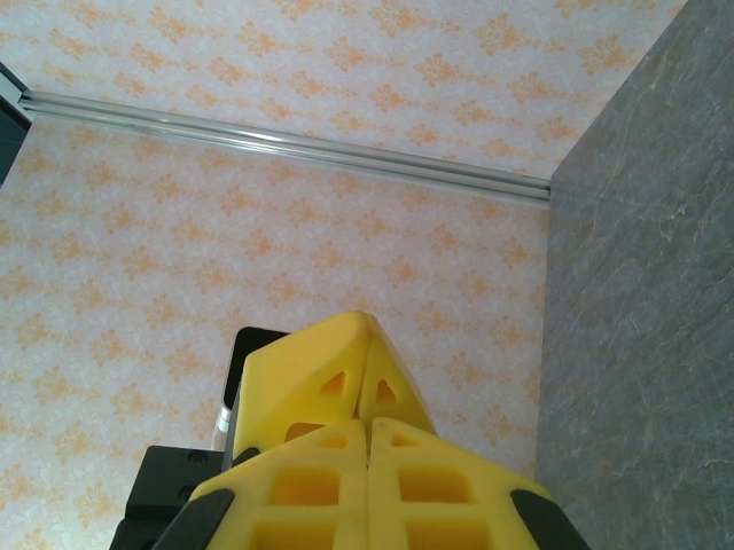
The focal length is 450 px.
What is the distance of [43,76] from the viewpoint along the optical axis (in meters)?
0.764

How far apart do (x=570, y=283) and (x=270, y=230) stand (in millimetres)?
477

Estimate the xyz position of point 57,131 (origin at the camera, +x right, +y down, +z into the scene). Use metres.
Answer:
(-0.575, -0.257, 0.813)

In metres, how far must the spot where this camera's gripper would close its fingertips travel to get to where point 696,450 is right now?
0.329

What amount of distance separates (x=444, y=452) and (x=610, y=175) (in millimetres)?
538

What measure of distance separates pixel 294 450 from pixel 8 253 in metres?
0.896

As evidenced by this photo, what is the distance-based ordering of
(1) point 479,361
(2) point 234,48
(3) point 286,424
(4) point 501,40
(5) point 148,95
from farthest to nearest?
1. (5) point 148,95
2. (1) point 479,361
3. (2) point 234,48
4. (4) point 501,40
5. (3) point 286,424

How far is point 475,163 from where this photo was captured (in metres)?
0.774

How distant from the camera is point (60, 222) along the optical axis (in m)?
0.761

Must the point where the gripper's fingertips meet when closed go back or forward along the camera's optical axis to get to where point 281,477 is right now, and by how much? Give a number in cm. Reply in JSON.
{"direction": "back", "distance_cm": 2.3}

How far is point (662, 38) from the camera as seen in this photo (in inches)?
18.07

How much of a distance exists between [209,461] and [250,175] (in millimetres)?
705

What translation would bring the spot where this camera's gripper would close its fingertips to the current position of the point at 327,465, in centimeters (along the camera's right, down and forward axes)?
(-0.7, -0.4, -2.2)

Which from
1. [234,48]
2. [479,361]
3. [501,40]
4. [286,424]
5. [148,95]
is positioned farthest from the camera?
[148,95]

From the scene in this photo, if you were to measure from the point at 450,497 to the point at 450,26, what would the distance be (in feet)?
1.846

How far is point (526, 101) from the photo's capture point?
612mm

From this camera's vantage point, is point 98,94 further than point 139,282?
Yes

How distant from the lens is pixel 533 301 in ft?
2.417

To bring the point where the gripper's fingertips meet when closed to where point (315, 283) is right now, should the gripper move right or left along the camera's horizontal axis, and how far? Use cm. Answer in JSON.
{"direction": "left", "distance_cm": 9.2}

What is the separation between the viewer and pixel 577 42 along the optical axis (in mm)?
508

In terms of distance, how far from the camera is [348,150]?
0.787 meters

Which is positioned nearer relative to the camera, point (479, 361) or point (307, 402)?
point (307, 402)

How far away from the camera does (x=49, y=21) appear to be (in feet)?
2.097

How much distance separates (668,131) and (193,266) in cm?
67.2

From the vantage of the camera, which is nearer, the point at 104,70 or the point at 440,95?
the point at 440,95

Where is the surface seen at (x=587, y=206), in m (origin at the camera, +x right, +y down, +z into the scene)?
(0.274, -0.082, 0.566)

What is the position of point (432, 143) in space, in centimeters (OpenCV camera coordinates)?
(10.2, -21.2, 74.5)
